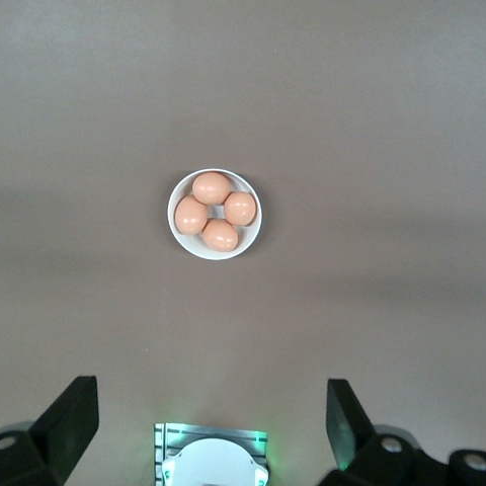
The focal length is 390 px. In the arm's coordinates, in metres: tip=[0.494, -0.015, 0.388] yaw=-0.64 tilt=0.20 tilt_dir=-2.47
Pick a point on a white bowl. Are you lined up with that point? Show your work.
White bowl: pixel (192, 243)
Spot straight below the gripper: (244, 207)
Offset right in the image ≈ -0.069 m
Offset up in the image ≈ -0.050 m
Image right, in the arm's axes = (cos(yaw), sin(yaw)) = (cos(-0.64), sin(-0.64)) = (0.802, -0.597)
Image up, in the arm's axes = (-sin(yaw), cos(yaw)) = (0.597, 0.802)
Move = offset right × image right + offset up × image up = -0.069 × (0.802, -0.597) + (-0.050) × (0.597, 0.802) = (-0.085, 0.001) m
Target = tip + move = (0.494, -0.015) + (-0.085, 0.001) = (0.409, -0.014) m
Length of the move = √((-0.085)² + 0.001²) = 0.085 m
Lined up (within 0.02 m)? 0.085 ≥ 0.02, so no
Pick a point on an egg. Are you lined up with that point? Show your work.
Egg: pixel (211, 187)
Spot straight below the gripper: (244, 207)
Offset right in the image ≈ -0.041 m
Offset up in the image ≈ 0.026 m
Image right, in the arm's axes = (cos(yaw), sin(yaw)) = (cos(-0.64), sin(-0.64)) = (0.802, -0.597)
Image up, in the arm's axes = (-sin(yaw), cos(yaw)) = (0.597, 0.802)
Move = offset right × image right + offset up × image up = -0.041 × (0.802, -0.597) + 0.026 × (0.597, 0.802) = (-0.017, 0.045) m
Target = tip + move = (0.494, -0.015) + (-0.017, 0.045) = (0.477, 0.030) m
Length of the move = √((-0.017)² + 0.045²) = 0.048 m
Lined up (within 0.02 m)? 0.048 ≥ 0.02, so no
